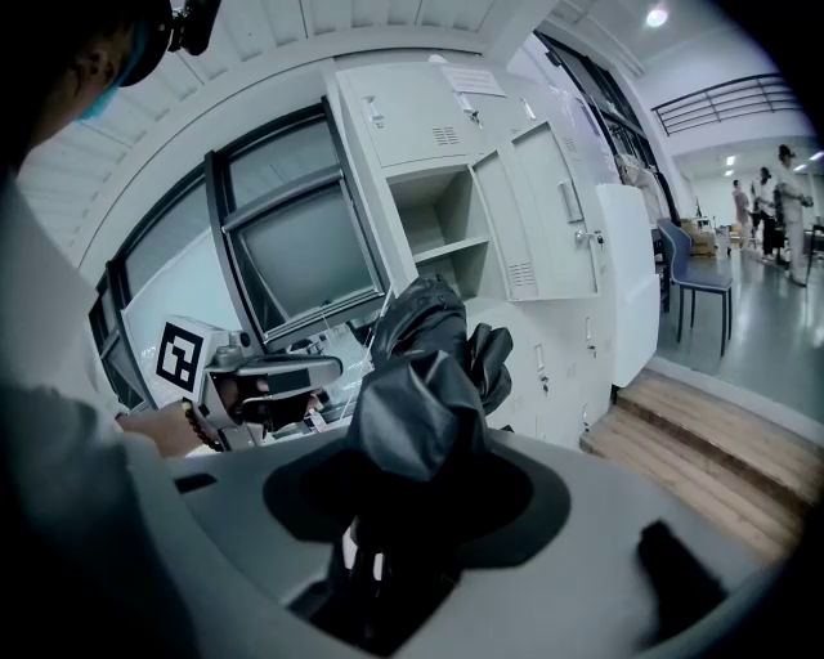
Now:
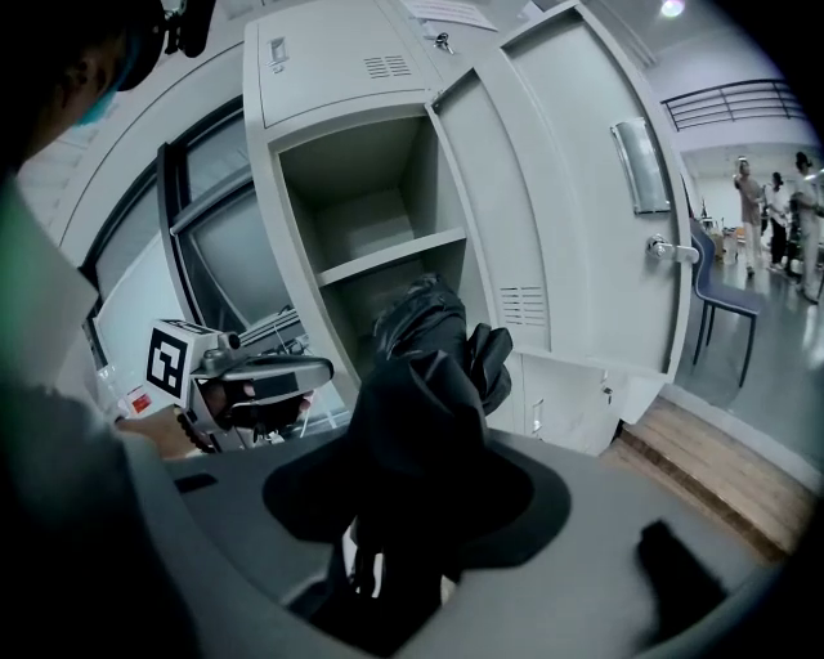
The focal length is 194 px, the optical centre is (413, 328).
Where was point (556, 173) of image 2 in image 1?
[534, 208]
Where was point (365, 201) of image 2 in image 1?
[409, 216]
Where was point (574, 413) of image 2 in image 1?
[568, 364]
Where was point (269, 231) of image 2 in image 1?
[392, 228]
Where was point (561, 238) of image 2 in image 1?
[537, 238]
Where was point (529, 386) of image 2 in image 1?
[531, 332]
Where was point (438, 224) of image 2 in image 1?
[468, 233]
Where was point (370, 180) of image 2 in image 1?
[417, 202]
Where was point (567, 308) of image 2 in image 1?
[543, 271]
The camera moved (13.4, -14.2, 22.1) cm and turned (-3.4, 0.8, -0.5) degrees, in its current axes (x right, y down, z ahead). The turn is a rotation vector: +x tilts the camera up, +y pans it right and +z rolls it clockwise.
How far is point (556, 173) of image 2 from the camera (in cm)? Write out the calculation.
Match in image 1: (534, 208)
Lens distortion: too large to triangulate
Estimated depth ≈ 14.6 cm
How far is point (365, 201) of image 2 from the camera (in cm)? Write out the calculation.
Match in image 1: (409, 216)
Lens distortion: too large to triangulate
Estimated depth ≈ 57.2 cm
